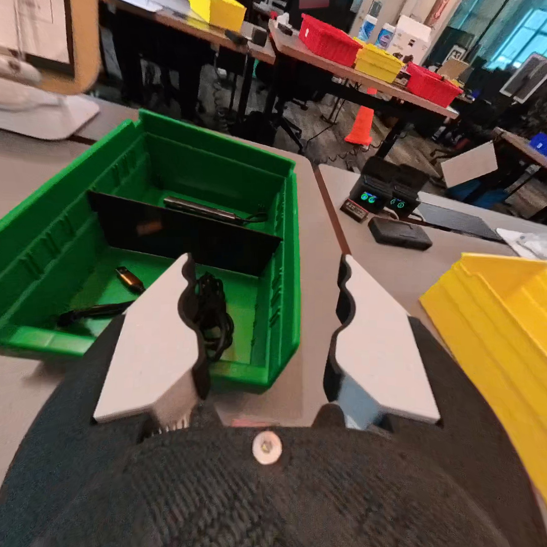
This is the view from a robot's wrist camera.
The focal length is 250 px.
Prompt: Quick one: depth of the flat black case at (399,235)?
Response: 494 millimetres.

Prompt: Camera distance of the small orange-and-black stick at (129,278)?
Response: Somewhere near 259 millimetres.

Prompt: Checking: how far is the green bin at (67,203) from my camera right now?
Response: Maybe 212 millimetres.

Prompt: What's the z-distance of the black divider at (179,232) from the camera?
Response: About 268 millimetres.

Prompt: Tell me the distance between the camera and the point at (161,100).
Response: Roughly 1901 millimetres from the viewpoint.

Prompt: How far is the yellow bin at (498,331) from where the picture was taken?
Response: Maybe 305 millimetres.

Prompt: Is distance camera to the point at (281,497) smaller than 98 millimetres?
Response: yes

